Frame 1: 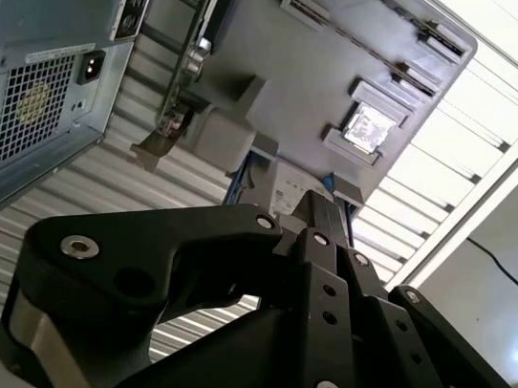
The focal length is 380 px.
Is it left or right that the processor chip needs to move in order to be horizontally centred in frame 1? left
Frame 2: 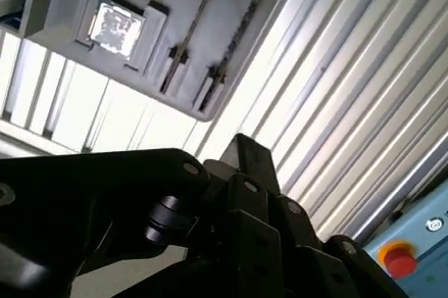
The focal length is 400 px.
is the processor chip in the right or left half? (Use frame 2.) left
